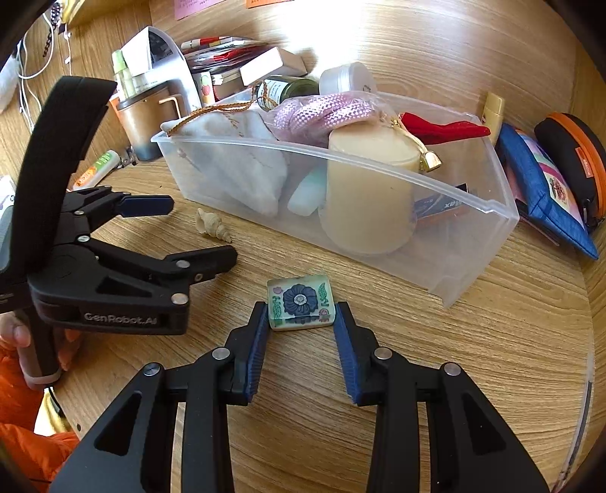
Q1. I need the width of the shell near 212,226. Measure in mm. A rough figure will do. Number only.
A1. 18

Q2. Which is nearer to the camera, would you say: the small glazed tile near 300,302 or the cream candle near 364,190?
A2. cream candle

